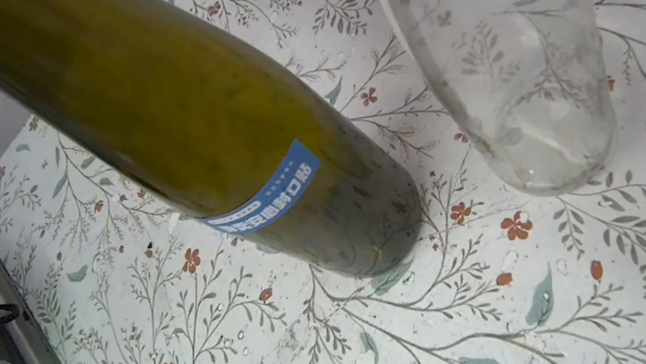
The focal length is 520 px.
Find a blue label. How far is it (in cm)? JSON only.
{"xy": [298, 168], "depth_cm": 22.0}
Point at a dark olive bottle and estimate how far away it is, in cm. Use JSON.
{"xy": [159, 91], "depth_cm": 17.7}
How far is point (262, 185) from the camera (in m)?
0.211
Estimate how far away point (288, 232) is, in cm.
23.9
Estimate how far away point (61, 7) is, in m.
0.158
